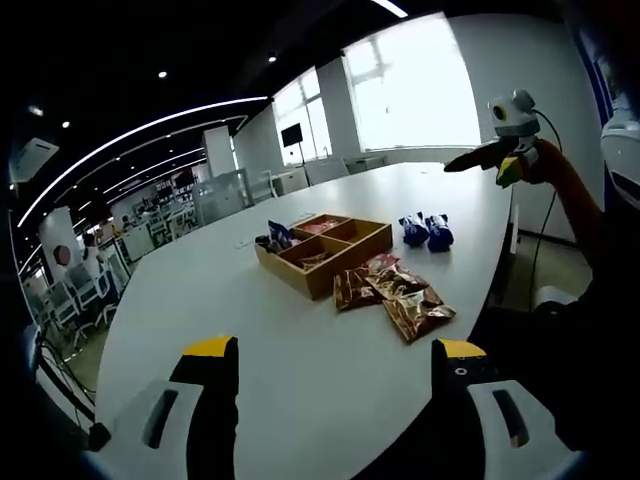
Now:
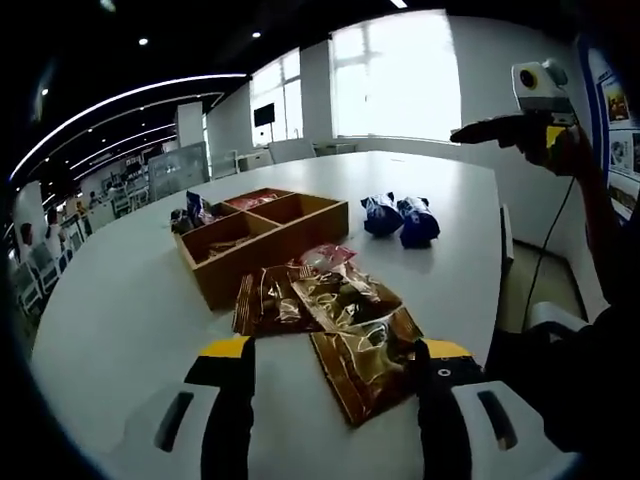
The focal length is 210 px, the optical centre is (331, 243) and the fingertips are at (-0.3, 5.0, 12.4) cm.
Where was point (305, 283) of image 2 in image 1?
[373, 277]
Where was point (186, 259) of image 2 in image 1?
[291, 269]
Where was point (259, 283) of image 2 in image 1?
[346, 279]
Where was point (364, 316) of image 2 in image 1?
[409, 290]
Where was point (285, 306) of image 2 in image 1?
[363, 290]
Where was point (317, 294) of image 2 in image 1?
[381, 282]
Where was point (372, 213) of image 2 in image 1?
[408, 230]
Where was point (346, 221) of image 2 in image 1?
[391, 237]
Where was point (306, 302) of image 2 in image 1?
[376, 287]
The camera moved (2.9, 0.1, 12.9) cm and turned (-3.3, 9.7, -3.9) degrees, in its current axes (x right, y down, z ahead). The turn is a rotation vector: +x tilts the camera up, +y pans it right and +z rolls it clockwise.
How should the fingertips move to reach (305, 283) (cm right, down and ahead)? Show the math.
Same point in image 1: (373, 277)
Lens distortion: too large to triangulate
Estimated depth ≈ 17.2 cm
Right of the camera = (x − centre x) × depth / focal length = (305 − 331) × 17.2 / 210 = -2.1 cm
Down from the camera = (y − centre y) × depth / focal length = (283 − 243) × 17.2 / 210 = 3.3 cm
From the fingertips = (right, down, depth) − fingertips = (-2.1, 3.3, 17.2) − (-0.3, 5.0, 12.4) = (-1.8, -1.7, 4.8) cm
Between the fingers? no
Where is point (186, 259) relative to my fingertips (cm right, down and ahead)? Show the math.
Same point in image 1: (291, 269)
Lens distortion: too large to triangulate
Estimated depth ≈ 16.6 cm
Right of the camera ≈ -13.9 cm
Down from the camera ≈ 1.6 cm
From the fingertips = (right, down, depth) − fingertips = (-13.9, 1.6, 16.6) − (-0.3, 5.0, 12.4) = (-13.6, -3.4, 4.2) cm
Between the fingers? no
